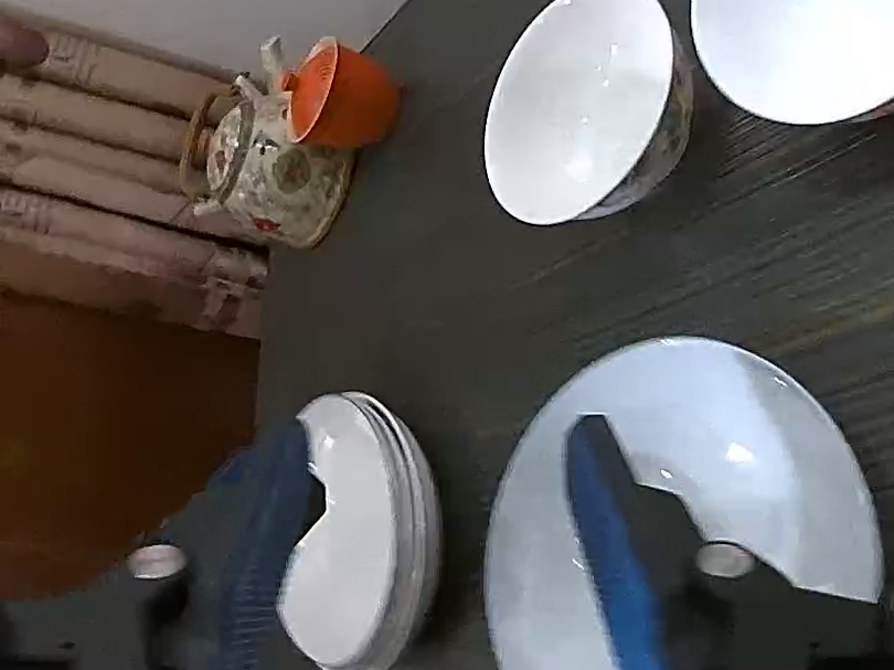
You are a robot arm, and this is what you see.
- Would a gripper entering from the right border of the photo reach the floral teapot sooner than one entering from the left border?
= no
- Looking at this photo directly, which side of the picture is the floral teapot on, right or left?
= left
